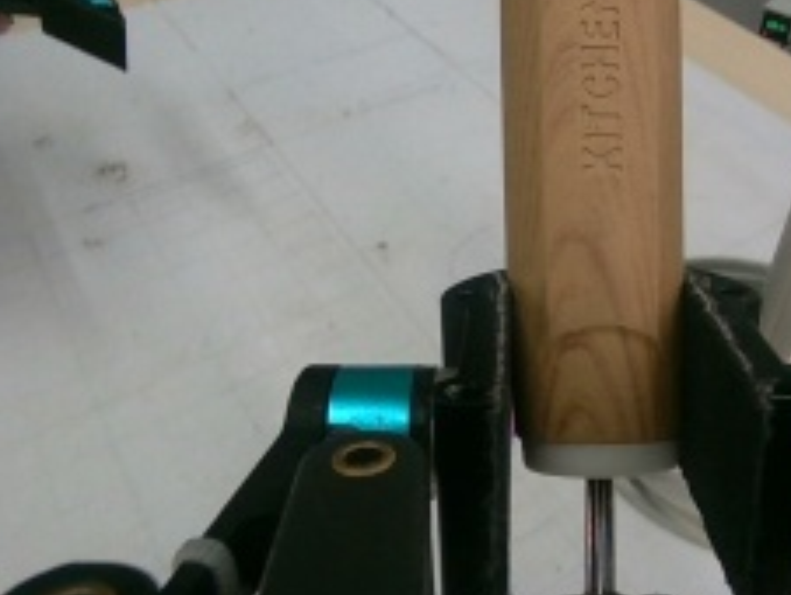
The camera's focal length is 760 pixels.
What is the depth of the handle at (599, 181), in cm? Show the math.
Physical size ≈ 2.2 cm
Endpoints: (504, 183), (679, 180)
Size in the image = √((679 - 504)² + (183 - 180)²) = 175 px
Depth = focal length × physical size / size in the image = 760 × 2.2 / 175 = 9.6 cm
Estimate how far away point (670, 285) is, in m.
0.09
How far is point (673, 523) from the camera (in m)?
0.27
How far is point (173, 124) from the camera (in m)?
0.42
